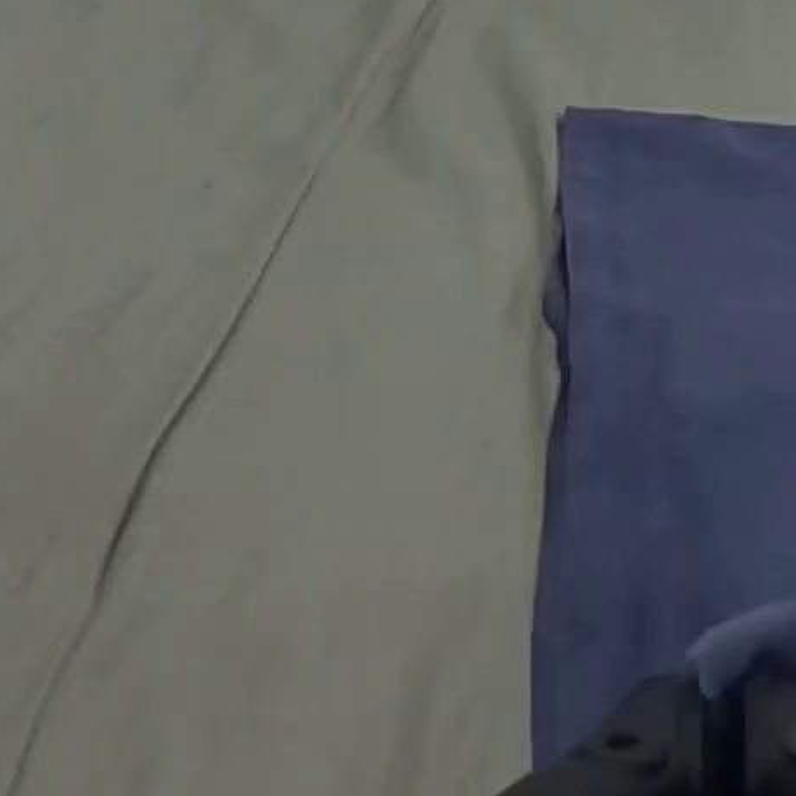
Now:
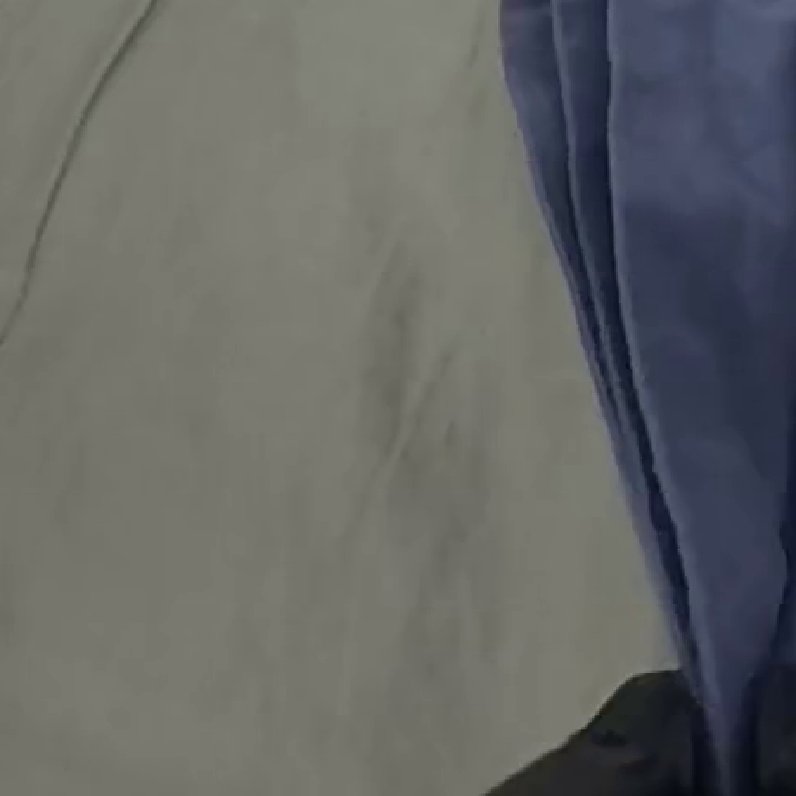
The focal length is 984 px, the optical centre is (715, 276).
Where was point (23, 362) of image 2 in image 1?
[96, 668]
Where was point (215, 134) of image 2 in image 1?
[267, 502]
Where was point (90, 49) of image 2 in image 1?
[149, 396]
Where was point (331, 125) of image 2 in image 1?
[367, 512]
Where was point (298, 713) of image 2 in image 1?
out of view
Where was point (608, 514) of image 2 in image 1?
out of view
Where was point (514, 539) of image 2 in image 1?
out of view
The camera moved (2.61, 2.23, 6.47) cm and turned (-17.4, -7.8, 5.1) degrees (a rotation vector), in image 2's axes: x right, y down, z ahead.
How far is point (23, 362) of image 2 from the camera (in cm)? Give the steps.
Match in image 1: (96, 668)
Lens distortion: too large to triangulate
Depth by eye: about 16.4 cm
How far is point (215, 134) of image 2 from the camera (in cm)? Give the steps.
Match in image 1: (267, 502)
Lens distortion: too large to triangulate
Depth by eye: about 19.1 cm
